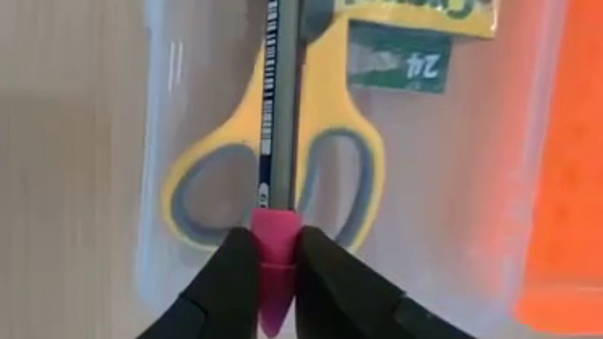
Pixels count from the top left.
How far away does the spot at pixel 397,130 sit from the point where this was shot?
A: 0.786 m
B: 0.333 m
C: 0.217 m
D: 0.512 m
C

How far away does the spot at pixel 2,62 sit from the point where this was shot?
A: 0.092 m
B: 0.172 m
B

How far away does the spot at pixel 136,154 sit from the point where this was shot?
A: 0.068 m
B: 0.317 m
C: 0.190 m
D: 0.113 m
C

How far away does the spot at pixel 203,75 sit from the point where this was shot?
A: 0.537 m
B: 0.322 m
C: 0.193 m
C

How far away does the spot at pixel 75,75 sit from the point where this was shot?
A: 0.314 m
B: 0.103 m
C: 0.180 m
C

